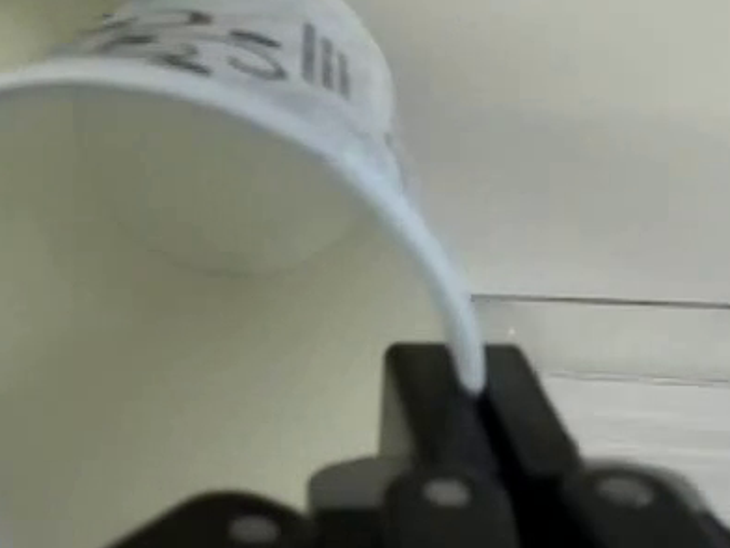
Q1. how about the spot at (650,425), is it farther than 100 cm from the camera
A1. no

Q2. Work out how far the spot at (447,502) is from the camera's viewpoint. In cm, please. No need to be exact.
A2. Approximately 13 cm.

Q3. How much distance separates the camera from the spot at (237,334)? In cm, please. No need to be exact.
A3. 24 cm or so.

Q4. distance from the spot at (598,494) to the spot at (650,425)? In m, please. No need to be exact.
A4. 0.35 m

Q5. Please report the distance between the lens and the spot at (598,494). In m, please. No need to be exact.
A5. Estimated at 0.13 m.

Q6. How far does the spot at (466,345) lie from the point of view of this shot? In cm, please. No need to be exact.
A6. That's 16 cm.

